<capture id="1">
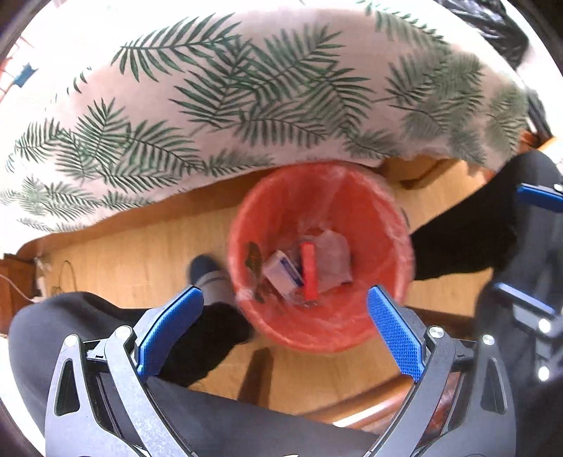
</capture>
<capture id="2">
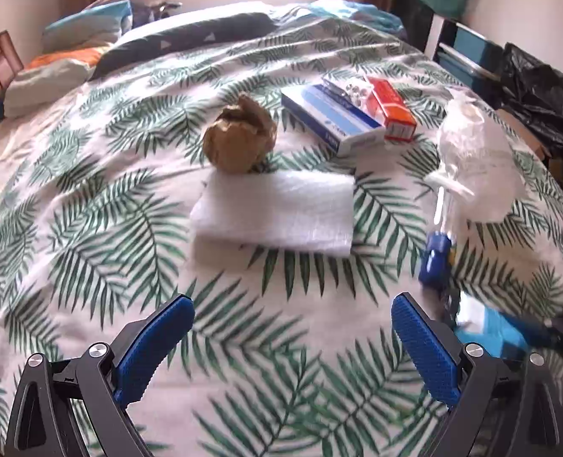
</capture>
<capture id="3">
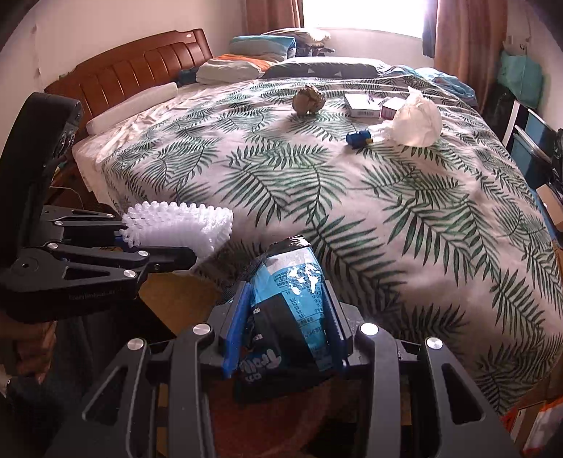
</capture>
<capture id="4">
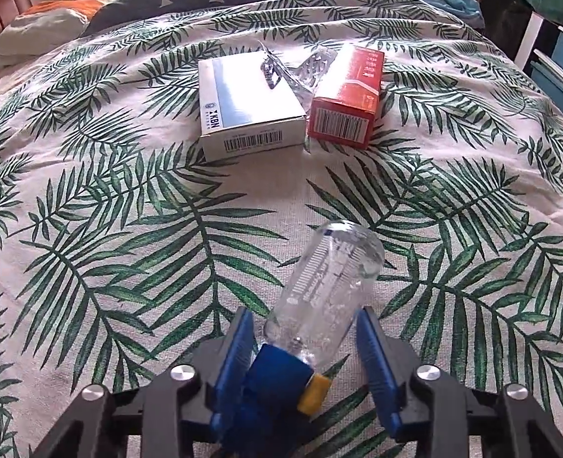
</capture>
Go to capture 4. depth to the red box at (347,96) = 182 mm
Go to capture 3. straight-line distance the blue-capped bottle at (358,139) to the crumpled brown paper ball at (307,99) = 183 mm
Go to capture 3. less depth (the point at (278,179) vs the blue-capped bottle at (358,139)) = the point at (278,179)
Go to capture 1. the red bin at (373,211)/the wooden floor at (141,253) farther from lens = the wooden floor
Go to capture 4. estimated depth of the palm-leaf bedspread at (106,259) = 145 mm
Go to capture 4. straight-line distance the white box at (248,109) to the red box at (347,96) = 65 mm
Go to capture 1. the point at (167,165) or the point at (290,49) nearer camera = the point at (290,49)
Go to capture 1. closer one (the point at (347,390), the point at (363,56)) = the point at (363,56)
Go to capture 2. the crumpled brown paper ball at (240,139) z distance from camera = 208 mm
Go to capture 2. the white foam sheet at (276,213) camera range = 201 mm
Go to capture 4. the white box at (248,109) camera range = 188 mm
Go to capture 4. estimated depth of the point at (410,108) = 235 mm
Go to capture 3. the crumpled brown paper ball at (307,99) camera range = 421 mm
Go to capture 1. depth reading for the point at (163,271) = 587 mm
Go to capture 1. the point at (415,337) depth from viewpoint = 62 mm
